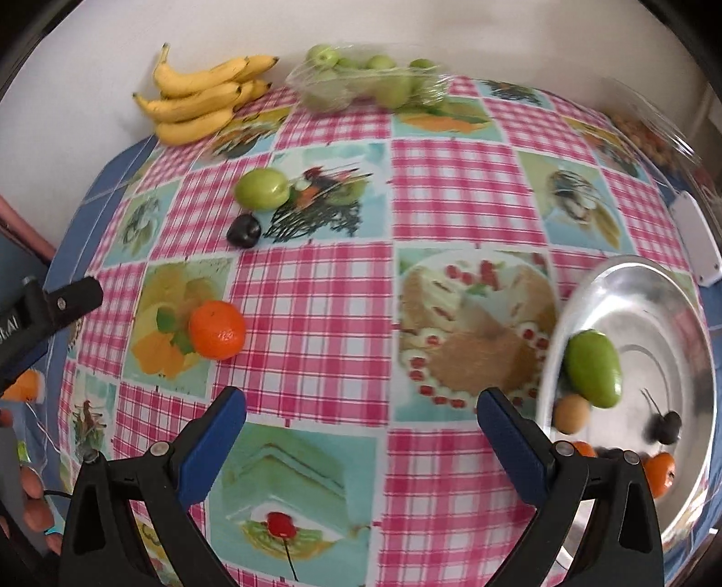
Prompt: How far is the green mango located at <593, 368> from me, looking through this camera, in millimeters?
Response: 114 mm

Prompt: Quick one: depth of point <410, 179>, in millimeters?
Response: 220 mm

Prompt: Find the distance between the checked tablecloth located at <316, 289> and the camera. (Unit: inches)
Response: 7.4 in

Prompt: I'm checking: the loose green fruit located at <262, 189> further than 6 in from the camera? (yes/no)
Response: yes

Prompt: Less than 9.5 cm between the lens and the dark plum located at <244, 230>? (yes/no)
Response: no

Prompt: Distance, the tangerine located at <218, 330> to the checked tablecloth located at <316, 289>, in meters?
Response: 0.071 m

